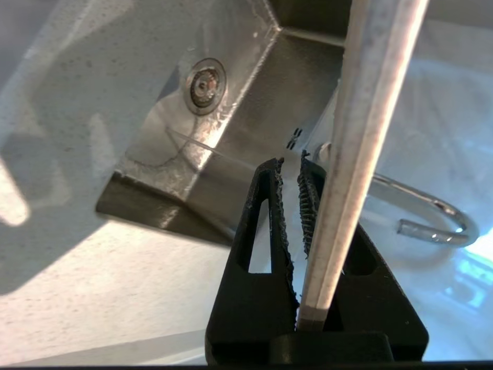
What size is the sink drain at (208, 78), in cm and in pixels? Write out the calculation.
Real size ~ 11.5 cm
Edge pixels: (192, 111), (217, 61)
Size in the image = sqrt((217 - 192)**2 + (111 - 61)**2) = 56 px
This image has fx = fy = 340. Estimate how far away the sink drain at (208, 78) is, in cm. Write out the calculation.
Distance from the camera = focal length * real size / size in the image = 340 * 11.5 / 56 = 69.8 cm
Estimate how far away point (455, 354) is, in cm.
57.2
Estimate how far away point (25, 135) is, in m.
0.25
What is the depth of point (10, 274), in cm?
28.2
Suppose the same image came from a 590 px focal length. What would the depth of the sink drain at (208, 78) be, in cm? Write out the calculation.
Distance from the camera = focal length * real size / size in the image = 590 * 11.5 / 56 = 121.2 cm
